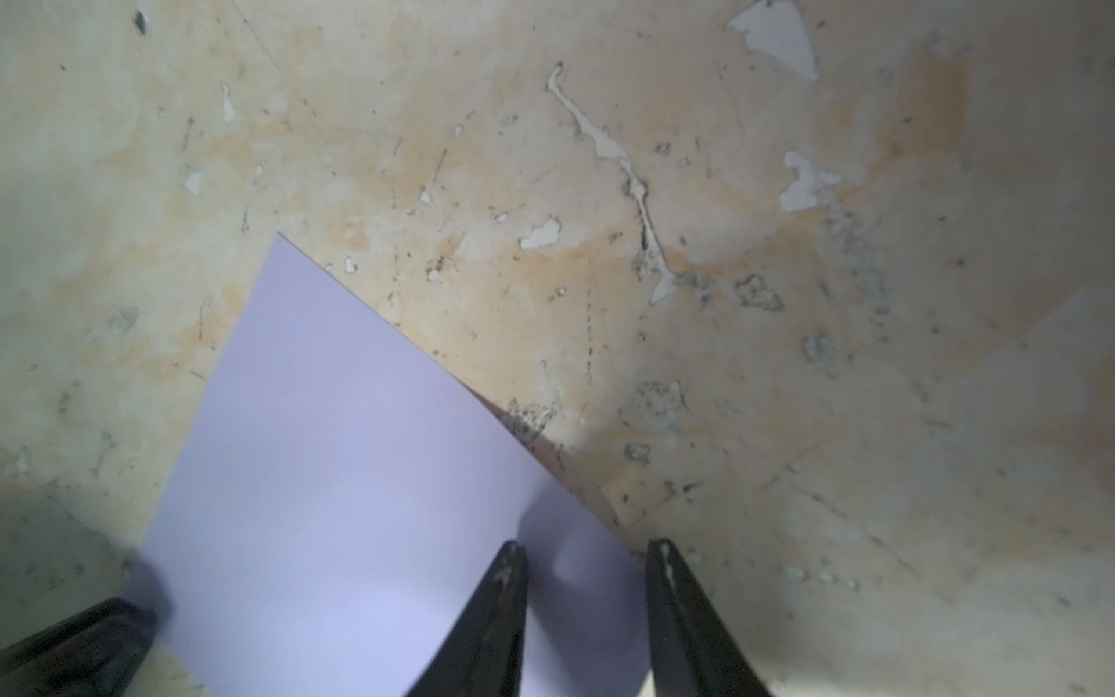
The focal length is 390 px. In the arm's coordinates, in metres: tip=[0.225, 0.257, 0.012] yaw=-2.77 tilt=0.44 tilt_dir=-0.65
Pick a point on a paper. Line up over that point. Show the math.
Paper: at (338, 482)
Going straight down, the gripper lands at: (582, 549)
Gap right in the image ≈ -0.074 m
Gap up in the image ≈ 0.008 m
Image right, in the arm's axes = (cos(yaw), sin(yaw)) = (cos(-2.77), sin(-2.77)) = (-0.932, -0.363)
Image up, in the arm's axes = (-sin(yaw), cos(yaw)) = (0.363, -0.932)
Move = gap right × image right + gap up × image up = -0.074 × (-0.932, -0.363) + 0.008 × (0.363, -0.932) = (0.072, 0.019) m
New position = tip + move = (0.225, 0.257) + (0.072, 0.019) = (0.297, 0.276) m
Length of the move = √(0.072² + 0.019²) = 0.074 m
Lined up before the move (within 0.02 m)? 0.074 ≥ 0.02, so no
